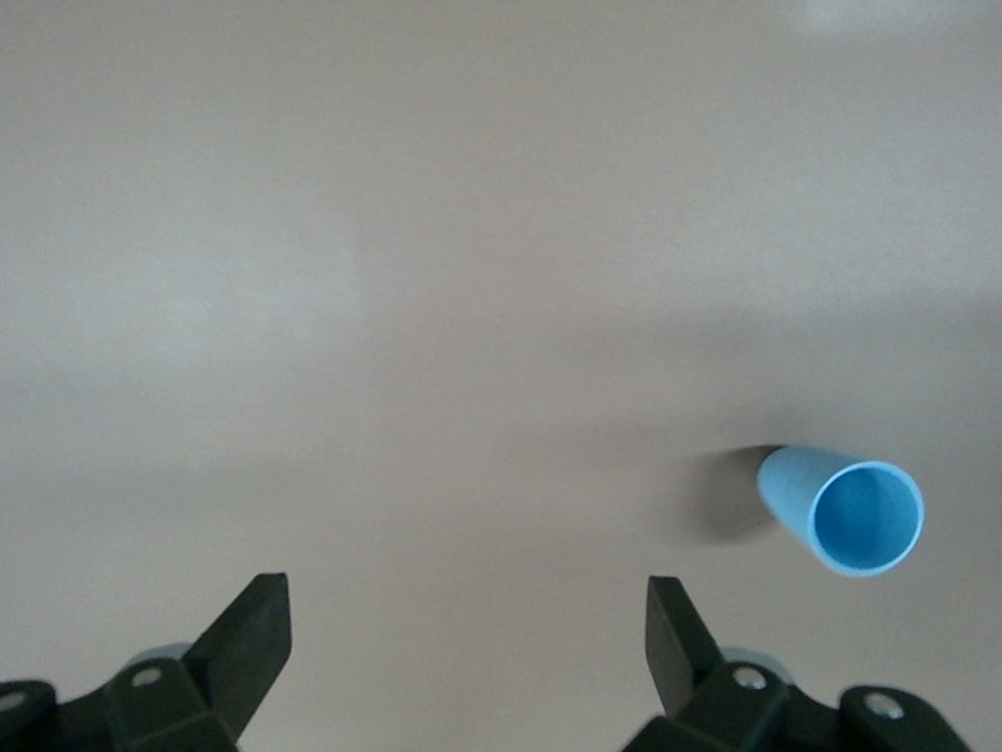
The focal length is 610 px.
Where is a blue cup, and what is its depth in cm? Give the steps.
Pixel: (850, 508)
Opposite edges: (827, 565), (849, 456)
Span in pixels = √((849 - 827)² + (565 - 456)²) = 111 px
Real span ≈ 7.7 cm
Distance = focal length × real span / span in pixels = 610 × 7.7 / 111 = 42.3 cm
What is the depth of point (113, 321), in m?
0.462
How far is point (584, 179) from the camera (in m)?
0.465
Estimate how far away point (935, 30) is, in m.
0.464
